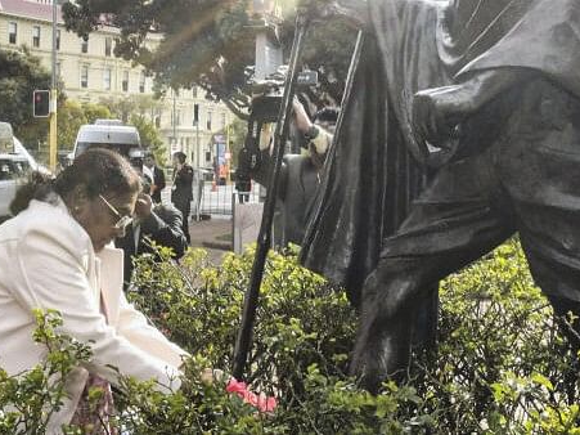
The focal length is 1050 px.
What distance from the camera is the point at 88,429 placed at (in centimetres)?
283

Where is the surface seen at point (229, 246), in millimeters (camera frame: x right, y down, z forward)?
(-1069, 512, 18576)

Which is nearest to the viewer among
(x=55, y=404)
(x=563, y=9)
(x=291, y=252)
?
(x=55, y=404)

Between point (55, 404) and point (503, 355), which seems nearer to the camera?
point (55, 404)

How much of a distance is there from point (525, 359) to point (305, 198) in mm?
3789

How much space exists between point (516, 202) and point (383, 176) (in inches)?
25.7

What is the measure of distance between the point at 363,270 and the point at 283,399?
2.87 feet

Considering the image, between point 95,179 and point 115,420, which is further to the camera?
point 95,179

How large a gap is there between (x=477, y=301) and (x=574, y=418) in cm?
230

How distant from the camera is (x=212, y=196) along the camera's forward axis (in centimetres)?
3783

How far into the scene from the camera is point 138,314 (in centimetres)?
391

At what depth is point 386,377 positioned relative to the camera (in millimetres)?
3578

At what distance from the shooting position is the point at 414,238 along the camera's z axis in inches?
141

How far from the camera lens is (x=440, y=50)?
3701mm

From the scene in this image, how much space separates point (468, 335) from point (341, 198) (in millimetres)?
813

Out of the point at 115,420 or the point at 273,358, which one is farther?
the point at 273,358

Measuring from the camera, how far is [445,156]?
11.6ft

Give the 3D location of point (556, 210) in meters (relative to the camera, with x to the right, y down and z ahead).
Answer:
(0.84, -0.02, 3.33)

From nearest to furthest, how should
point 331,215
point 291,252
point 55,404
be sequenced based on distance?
point 55,404 < point 331,215 < point 291,252

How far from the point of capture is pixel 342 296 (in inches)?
179

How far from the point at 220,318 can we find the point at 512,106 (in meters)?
1.67

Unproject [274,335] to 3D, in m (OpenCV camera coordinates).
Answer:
(-0.06, 0.48, 4.31)

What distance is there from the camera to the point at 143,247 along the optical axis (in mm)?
7702
